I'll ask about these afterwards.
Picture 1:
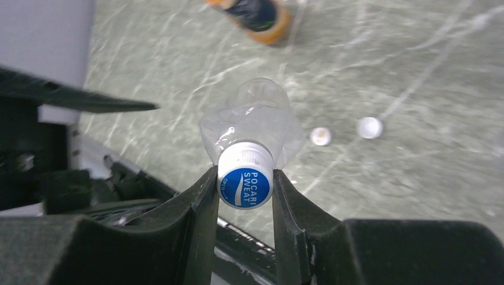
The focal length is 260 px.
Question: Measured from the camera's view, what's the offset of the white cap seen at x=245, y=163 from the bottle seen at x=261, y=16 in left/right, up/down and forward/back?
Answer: 1.2 cm to the left, 17.4 cm down, 21.0 cm back

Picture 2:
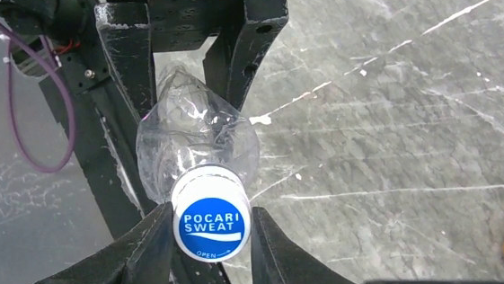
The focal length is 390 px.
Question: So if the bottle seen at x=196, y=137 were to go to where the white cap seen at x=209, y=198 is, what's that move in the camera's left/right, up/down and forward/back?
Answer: 0.9 cm to the right, 2.6 cm down, 5.4 cm back

